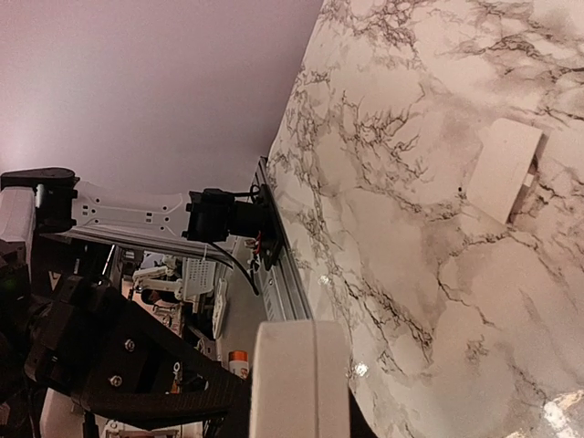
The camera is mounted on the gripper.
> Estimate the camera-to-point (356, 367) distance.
approx. 249 mm
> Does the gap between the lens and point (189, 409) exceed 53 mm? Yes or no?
yes
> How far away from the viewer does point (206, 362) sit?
approx. 136 mm
